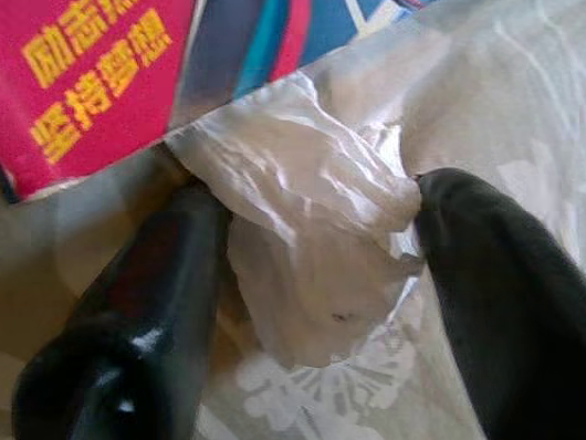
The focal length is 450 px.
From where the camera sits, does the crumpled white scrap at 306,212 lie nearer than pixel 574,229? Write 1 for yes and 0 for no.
1
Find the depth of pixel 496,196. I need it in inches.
~3.3 inches
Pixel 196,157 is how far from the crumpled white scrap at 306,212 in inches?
~1.0 inches
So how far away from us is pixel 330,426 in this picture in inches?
~4.5 inches
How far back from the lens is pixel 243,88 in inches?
~2.9 inches
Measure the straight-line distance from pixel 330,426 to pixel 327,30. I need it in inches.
~3.6 inches
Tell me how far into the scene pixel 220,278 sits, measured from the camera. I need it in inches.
~3.5 inches
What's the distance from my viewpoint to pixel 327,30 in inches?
~3.3 inches
